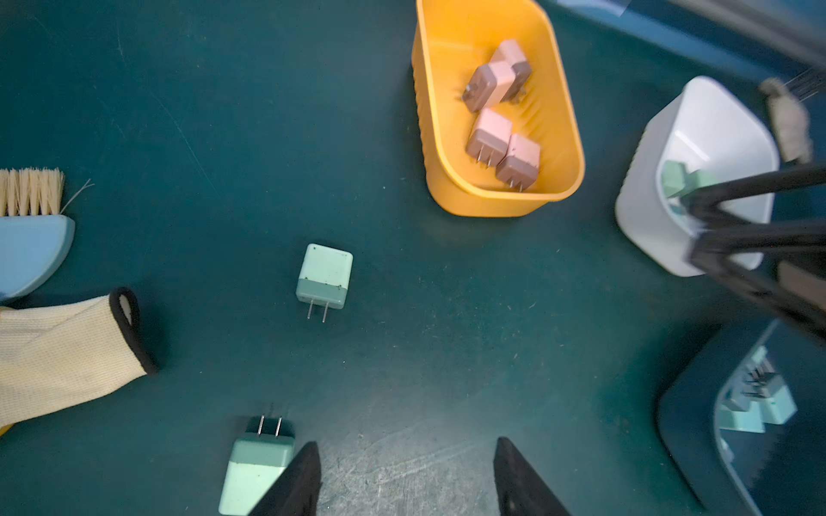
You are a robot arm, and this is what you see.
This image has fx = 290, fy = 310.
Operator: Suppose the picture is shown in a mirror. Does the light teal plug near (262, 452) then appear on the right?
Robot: yes
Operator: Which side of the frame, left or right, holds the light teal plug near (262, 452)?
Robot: left
